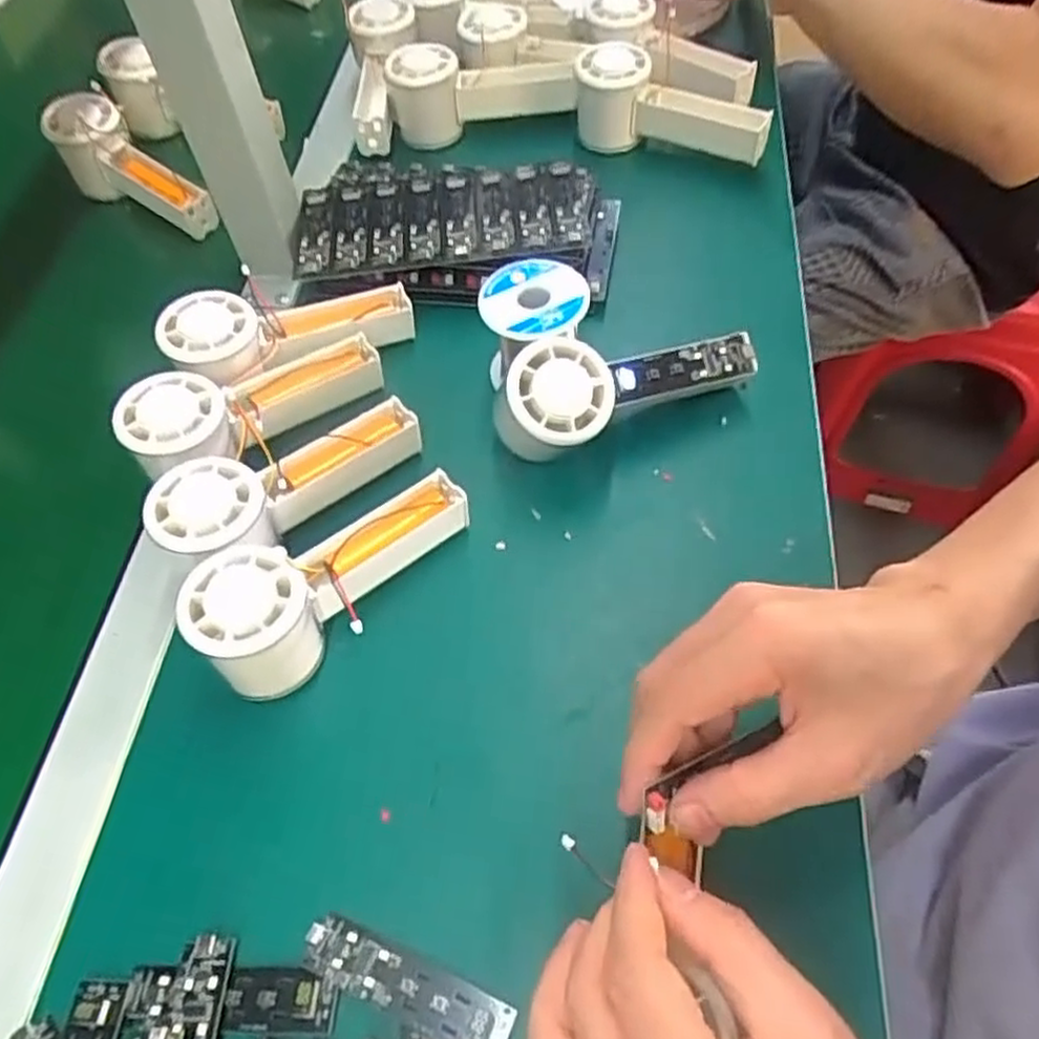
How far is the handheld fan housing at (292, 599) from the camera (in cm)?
38.8
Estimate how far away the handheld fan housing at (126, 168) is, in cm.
60.2
